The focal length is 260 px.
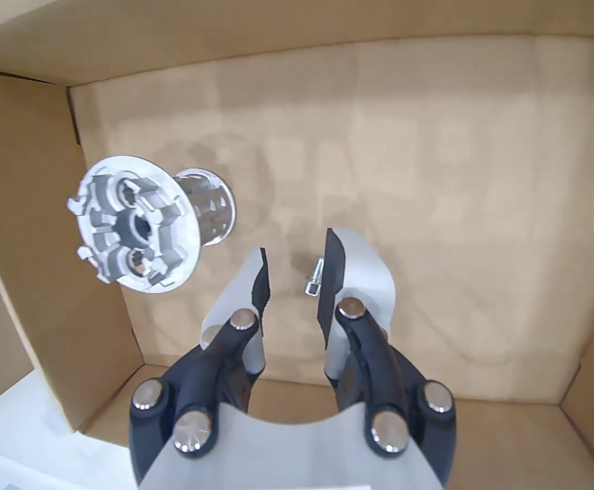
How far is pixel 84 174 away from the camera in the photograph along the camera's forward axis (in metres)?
0.161

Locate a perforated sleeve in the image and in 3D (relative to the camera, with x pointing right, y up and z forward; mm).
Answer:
[141,227], at (-66, 7, 114)

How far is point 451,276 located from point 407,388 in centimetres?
9.4

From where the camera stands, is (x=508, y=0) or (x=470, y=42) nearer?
(x=508, y=0)

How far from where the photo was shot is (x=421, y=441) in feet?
0.209

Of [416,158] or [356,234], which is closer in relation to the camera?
[356,234]

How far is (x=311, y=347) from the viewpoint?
18.4 centimetres

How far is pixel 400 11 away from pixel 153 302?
22.3cm

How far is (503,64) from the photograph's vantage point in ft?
0.347

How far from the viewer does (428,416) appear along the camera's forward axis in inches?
2.60

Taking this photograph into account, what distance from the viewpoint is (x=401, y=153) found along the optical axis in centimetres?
13.0

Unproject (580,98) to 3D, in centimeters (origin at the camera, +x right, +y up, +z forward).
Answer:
(12.8, 6.6, 10.2)

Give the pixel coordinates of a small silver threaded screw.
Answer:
[315,277]

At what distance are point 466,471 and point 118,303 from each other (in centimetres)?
24.0

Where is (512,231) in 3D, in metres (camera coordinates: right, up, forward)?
(0.112, 0.006, 0.130)

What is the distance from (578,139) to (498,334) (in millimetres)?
113

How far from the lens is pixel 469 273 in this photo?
143mm

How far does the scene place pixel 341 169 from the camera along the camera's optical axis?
0.457 feet
